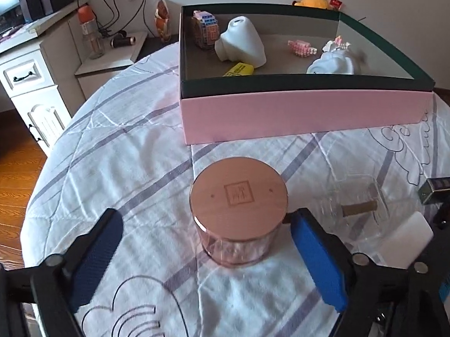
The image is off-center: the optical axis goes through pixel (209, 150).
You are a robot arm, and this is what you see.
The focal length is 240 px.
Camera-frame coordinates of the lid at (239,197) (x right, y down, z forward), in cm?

(1.6, 2.3, 10.5)

